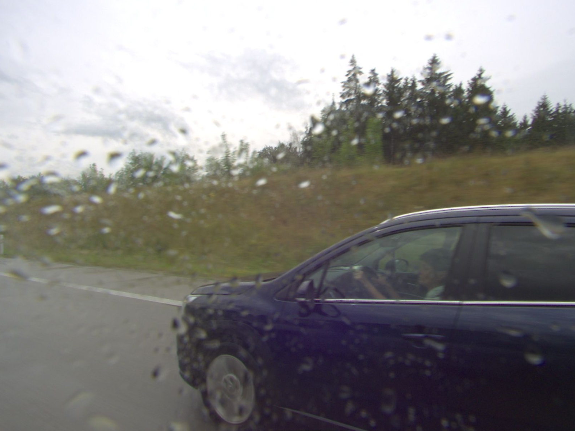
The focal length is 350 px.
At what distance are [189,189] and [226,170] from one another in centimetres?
386

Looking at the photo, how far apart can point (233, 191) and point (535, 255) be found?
2076 centimetres

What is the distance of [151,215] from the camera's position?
23.5m

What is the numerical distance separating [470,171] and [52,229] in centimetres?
2873

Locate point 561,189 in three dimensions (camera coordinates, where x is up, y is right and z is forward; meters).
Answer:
(0.87, 9.35, 11.64)

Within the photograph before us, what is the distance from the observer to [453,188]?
1389cm

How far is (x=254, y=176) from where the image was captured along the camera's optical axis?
21.2 metres

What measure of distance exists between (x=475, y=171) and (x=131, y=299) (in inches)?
524

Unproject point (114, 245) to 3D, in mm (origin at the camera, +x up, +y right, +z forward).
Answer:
(-1609, -9788, 20408)

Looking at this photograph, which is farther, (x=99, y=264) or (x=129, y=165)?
(x=129, y=165)

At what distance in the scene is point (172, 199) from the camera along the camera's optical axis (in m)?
24.4

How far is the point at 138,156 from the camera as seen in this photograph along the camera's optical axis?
33.0 metres

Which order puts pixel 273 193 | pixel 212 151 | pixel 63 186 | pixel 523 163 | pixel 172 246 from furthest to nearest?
pixel 63 186
pixel 212 151
pixel 273 193
pixel 172 246
pixel 523 163

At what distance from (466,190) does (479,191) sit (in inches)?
19.8

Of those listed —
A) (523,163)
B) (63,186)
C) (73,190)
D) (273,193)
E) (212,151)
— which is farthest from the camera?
(63,186)

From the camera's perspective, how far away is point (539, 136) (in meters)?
50.3

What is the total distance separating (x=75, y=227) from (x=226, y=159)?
39.1 ft

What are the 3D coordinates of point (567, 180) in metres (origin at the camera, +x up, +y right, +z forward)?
(1.17, 9.71, 11.80)

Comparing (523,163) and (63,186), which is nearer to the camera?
(523,163)

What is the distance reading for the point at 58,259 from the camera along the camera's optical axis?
16.8 m

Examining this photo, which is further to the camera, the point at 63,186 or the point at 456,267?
the point at 63,186

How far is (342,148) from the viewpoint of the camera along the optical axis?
21296mm

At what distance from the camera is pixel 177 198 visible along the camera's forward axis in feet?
78.8
